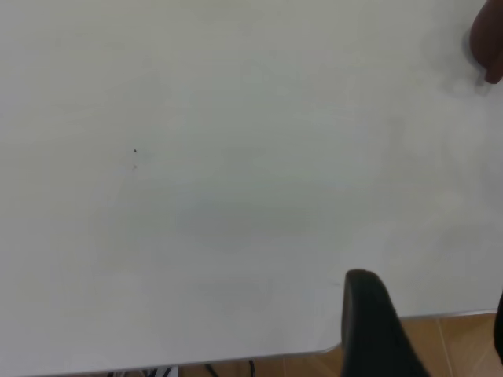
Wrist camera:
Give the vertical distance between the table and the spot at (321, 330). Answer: 0.0 centimeters.
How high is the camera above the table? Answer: 46.6 centimeters.
